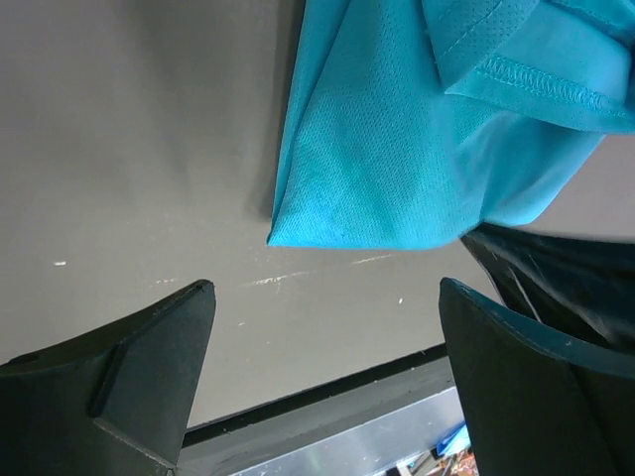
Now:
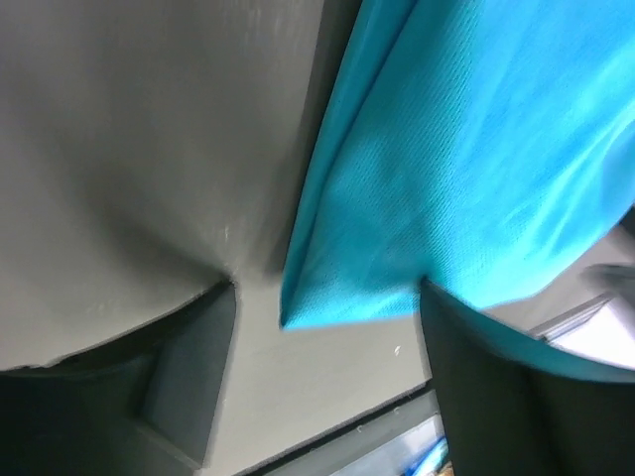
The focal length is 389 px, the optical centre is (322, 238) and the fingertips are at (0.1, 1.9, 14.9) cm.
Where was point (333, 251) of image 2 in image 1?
[304, 186]
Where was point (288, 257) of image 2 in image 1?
[275, 190]
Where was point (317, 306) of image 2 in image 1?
[296, 230]
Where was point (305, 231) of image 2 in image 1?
[285, 172]
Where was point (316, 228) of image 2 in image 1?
[292, 170]
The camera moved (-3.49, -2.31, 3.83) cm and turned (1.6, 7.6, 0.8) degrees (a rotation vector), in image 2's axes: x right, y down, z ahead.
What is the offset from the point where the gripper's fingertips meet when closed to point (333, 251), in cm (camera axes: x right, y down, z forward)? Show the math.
Match in image 1: (304, 186)
Lens distortion: small
Without the rotation = (304, 186) rotated by (-1.6, -7.6, -0.8) degrees = (251, 197)
Shift in x = 251 − 333 = -82 px
Pixels from centre = 251 − 322 = -71 px
Depth = (focal length × move right − pixels from centre × move ahead) / shift = (389 × (-3.49) − (-71) × 3.83) / (-82) = (-1357.61 − (-271.93)) / (-82) = -1085.68 / (-82) = 13.2 cm
Right of the camera = (x − centre x) × depth / focal length = (333 − 322) × 13.2 / 389 = 0.4 cm
Down from the camera = (y − centre y) × depth / focal length = (251 − 238) × 13.2 / 389 = 0.4 cm
Offset = (right, down, depth) − fingertips = (0.4, 0.4, 13.2) − (0.1, 1.9, 14.9) = (0.3, -1.5, -1.7) cm
If I closed now, would that point be between the fingertips? no
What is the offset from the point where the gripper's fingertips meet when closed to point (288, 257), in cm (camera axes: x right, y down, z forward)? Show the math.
Match in image 1: (275, 190)
Lens distortion: small
Without the rotation = (275, 190) rotated by (-1.6, -7.6, -0.8) degrees = (221, 201)
Shift in x = 221 − 288 = -67 px
Pixels from centre = 221 − 322 = -101 px
Depth = (focal length × move right − pixels from centre × move ahead) / shift = (389 × (-3.49) − (-101) × 3.83) / (-67) = (-1357.61 − (-386.83)) / (-67) = -970.78 / (-67) = 14.5 cm
Right of the camera = (x − centre x) × depth / focal length = (288 − 322) × 14.5 / 389 = -1.3 cm
Down from the camera = (y − centre y) × depth / focal length = (257 − 238) × 14.5 / 389 = 0.7 cm
Offset = (right, down, depth) − fingertips = (-1.3, 0.7, 14.5) − (0.1, 1.9, 14.9) = (-1.4, -1.2, -0.4) cm
If I closed now, would that point be between the fingertips? maybe
